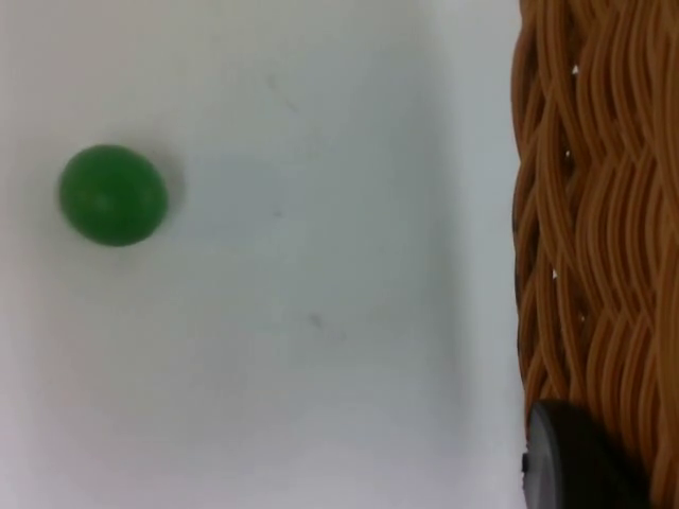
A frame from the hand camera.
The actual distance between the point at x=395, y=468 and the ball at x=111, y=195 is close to 200 millimeters.
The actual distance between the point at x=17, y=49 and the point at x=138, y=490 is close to 206 millimeters.
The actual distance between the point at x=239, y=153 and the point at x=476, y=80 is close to 160 millimeters.
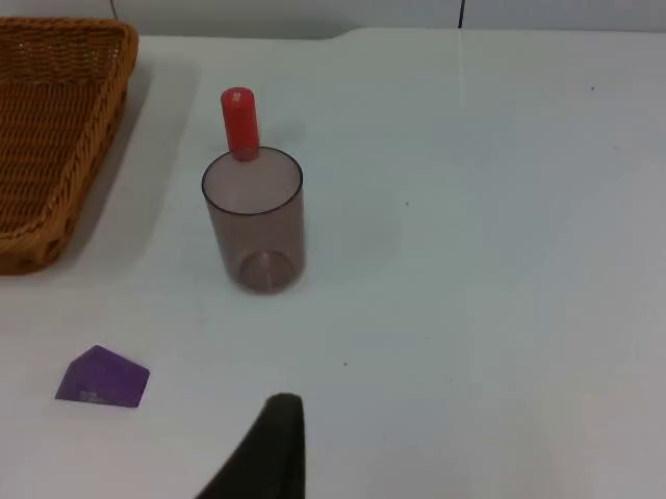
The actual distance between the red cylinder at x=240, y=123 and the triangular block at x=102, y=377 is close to 248 millimeters.
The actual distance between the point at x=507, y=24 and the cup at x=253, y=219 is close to 471 millimeters.
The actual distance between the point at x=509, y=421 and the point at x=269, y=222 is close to 204 millimeters.
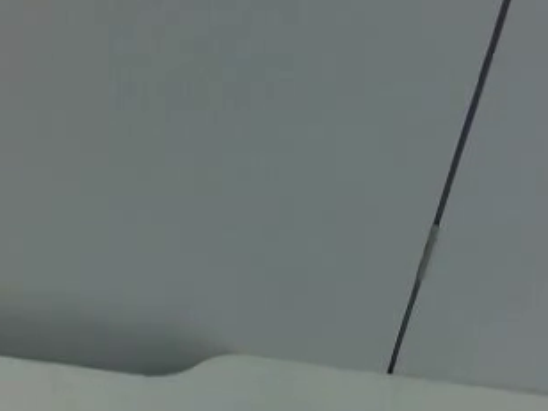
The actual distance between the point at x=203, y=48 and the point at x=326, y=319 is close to 222 millimeters.
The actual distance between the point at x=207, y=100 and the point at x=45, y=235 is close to 158 millimeters.
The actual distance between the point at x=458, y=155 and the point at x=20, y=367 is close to 322 millimeters.
